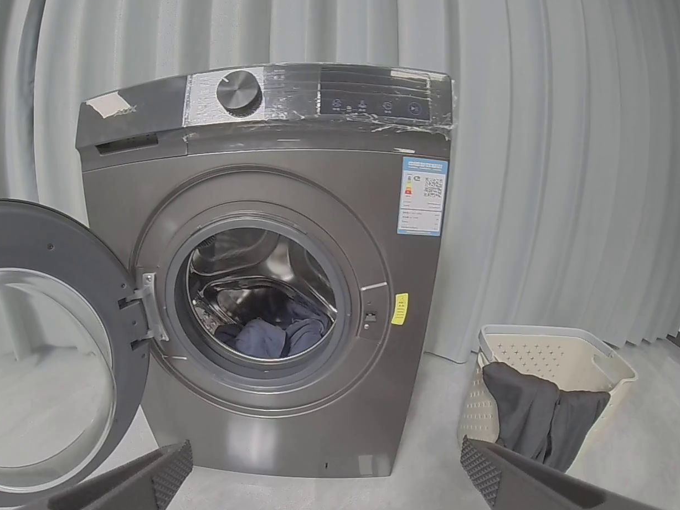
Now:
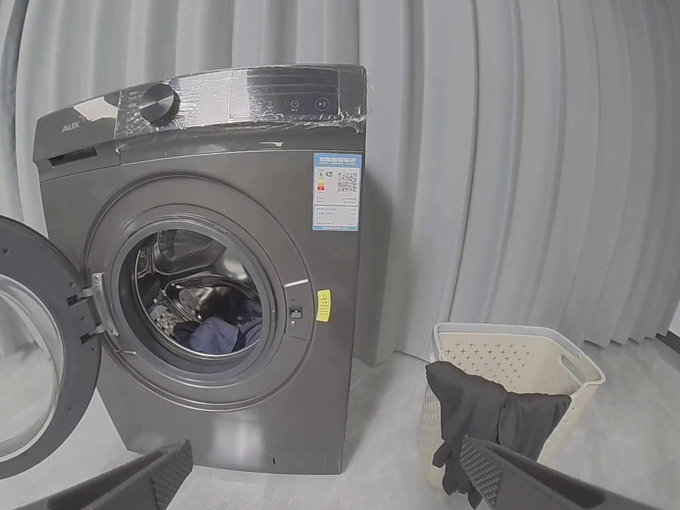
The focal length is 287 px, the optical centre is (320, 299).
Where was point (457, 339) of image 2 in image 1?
[500, 340]
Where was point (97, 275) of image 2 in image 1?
[149, 275]
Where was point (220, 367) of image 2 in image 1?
[278, 372]
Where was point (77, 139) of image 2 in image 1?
[134, 125]
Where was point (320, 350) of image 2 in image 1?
[390, 353]
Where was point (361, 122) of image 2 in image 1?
[451, 130]
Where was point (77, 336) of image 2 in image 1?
[127, 342]
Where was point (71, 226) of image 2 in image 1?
[119, 221]
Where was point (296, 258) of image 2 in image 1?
[377, 261]
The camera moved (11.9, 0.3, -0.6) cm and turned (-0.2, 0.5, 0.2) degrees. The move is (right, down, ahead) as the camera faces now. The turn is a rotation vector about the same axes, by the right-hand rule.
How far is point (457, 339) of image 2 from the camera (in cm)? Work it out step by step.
In image 1: (500, 340)
Lens distortion: too large to triangulate
Depth by eye: about 69.9 cm
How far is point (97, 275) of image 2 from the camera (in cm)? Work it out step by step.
In image 1: (149, 275)
Lens distortion: too large to triangulate
Depth by eye: about 45.9 cm
